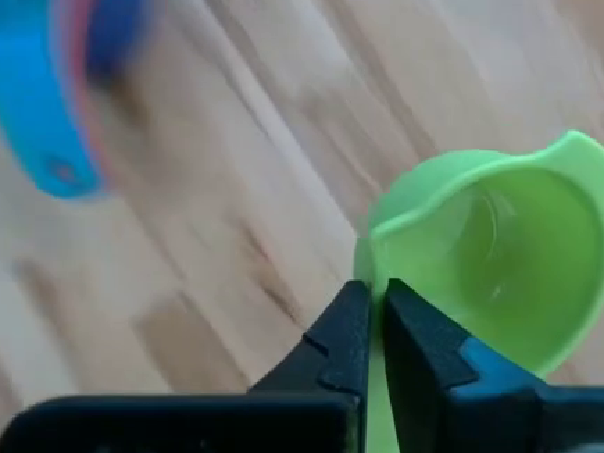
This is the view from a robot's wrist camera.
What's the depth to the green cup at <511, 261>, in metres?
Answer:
0.129 metres
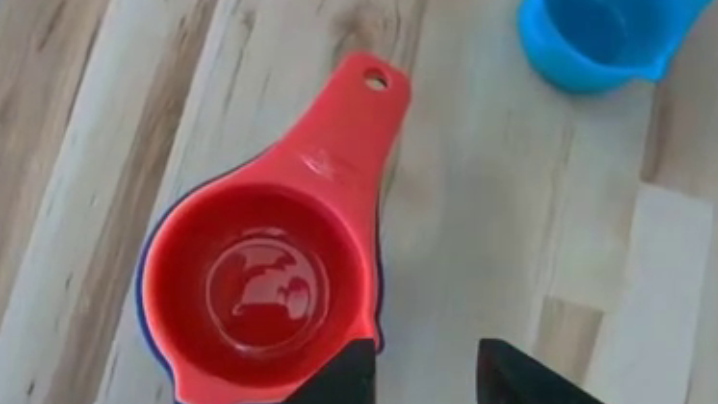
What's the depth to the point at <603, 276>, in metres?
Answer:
0.298 metres
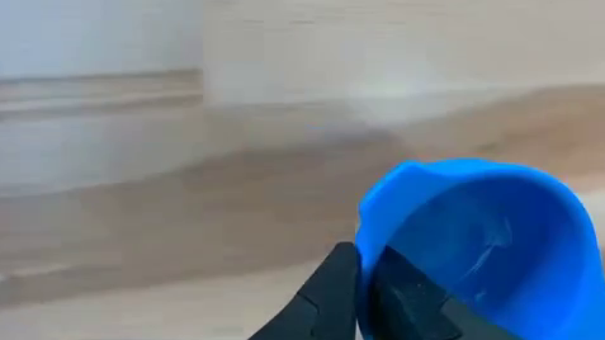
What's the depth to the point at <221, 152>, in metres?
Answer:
0.128 metres
